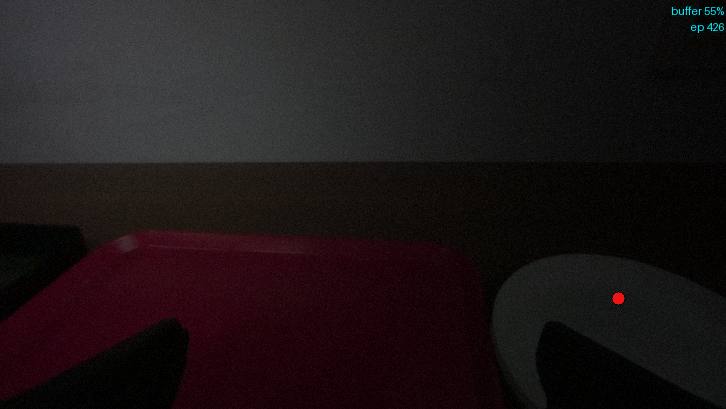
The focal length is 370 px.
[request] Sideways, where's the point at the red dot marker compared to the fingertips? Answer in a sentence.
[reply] For the fingers to line up with the point at the red dot marker, the hand should shift 22.0 centimeters to the right.
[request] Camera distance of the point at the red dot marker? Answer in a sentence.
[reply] The distance between the camera and the point at the red dot marker comes out to 31.1 centimeters.
